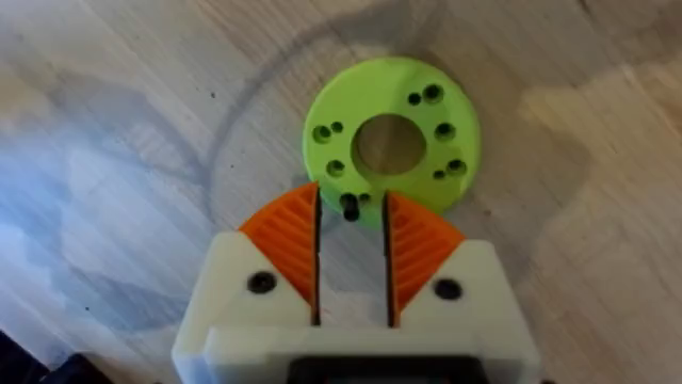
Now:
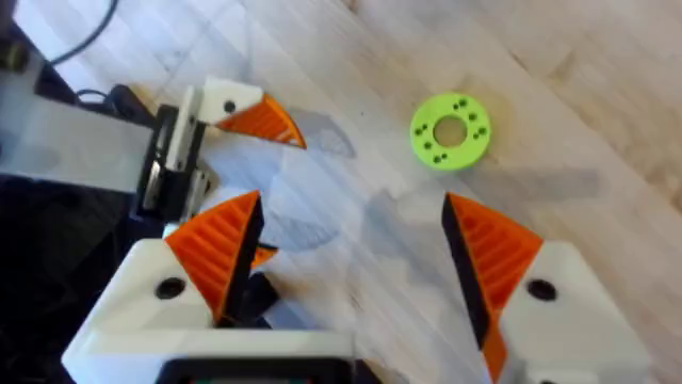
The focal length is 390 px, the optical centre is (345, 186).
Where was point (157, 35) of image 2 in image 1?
out of view
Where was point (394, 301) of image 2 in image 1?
out of view
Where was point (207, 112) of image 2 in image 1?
out of view
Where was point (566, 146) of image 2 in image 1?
[630, 193]
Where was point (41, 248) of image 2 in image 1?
out of view
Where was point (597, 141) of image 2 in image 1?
out of view
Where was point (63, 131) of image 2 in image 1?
out of view
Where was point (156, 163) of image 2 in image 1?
out of view
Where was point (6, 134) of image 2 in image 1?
out of view
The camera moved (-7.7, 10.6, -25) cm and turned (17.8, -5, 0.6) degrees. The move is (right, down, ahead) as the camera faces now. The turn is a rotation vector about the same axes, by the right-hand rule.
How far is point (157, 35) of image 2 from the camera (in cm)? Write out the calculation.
In image 1: out of view, so can't triangulate
Depth by eye: about 53.7 cm
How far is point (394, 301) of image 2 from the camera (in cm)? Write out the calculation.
In image 1: out of view, so can't triangulate
Depth by eye: about 48.2 cm
